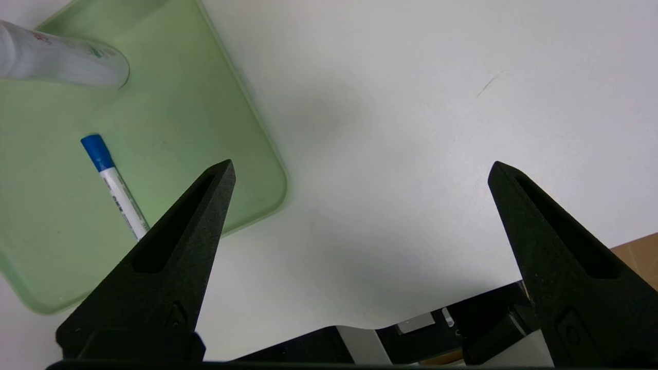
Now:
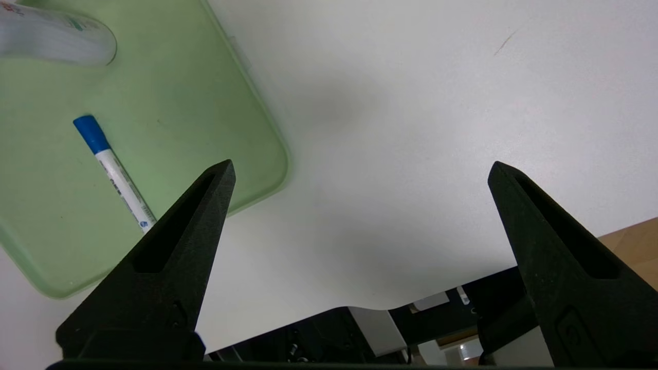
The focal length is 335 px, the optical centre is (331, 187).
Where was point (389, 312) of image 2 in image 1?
[377, 332]
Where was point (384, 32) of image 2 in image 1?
[380, 71]
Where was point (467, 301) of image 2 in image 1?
[451, 323]
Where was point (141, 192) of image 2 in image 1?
[141, 210]
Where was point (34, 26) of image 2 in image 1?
[59, 54]
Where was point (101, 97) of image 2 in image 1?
[109, 118]
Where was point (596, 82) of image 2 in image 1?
[565, 124]
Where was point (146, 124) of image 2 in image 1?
[152, 145]
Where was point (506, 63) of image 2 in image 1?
[487, 104]
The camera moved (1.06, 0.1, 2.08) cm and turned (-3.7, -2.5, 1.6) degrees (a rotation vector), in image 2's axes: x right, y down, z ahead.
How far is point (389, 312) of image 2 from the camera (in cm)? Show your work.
Match in image 1: (377, 332)
Lens distortion: small
With the camera's turn undone = (377, 332) rotated by (3.7, 2.5, -1.6) degrees = (394, 306)
Shift in y = 306 - 312 = -6 px, too small to triangulate
Depth by eye ≈ 46.7 cm
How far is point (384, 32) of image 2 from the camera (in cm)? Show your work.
Match in image 1: (380, 71)
Lens distortion: small
With the camera's turn undone = (380, 71) rotated by (3.7, 2.5, -1.6) degrees = (393, 44)
Shift in y = 44 - 32 = 12 px
Pixels from centre = 44 - 187 = -143 px
Depth = (focal length · move down - pixels from centre · move ahead) / shift = (335 · 0.1 - (-143) · 2.08) / 12 = (33.5 - (-297.44)) / 12 = 330.94 / 12 = 27.6 cm
